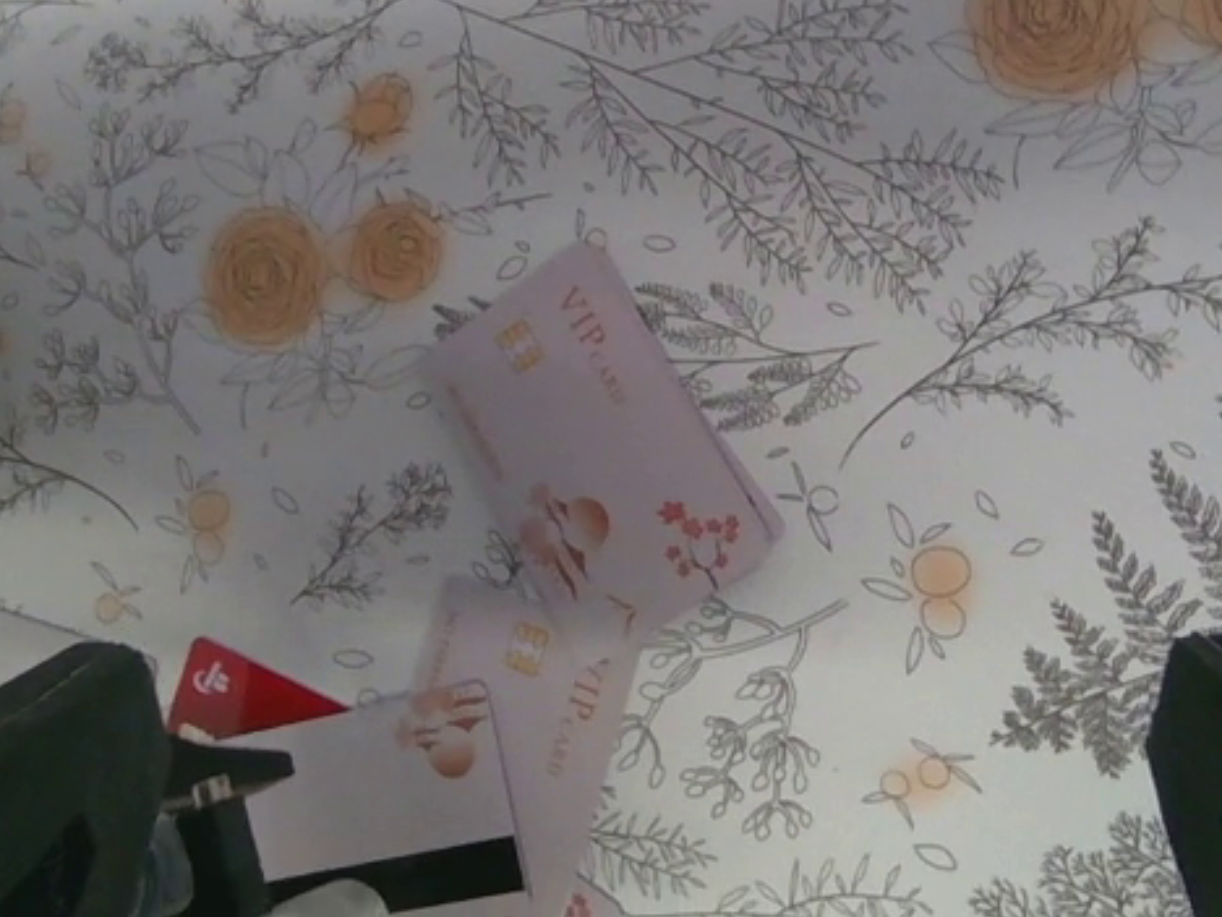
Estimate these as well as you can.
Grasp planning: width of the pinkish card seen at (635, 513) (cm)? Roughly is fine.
approx. 6 centimeters
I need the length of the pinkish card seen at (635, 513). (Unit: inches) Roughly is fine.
approx. 3 inches
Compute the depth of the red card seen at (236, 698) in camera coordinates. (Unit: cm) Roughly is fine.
approx. 30 centimeters
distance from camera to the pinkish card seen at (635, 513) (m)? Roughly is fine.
approx. 0.27 meters
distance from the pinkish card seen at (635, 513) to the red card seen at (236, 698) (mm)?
approx. 123 millimeters
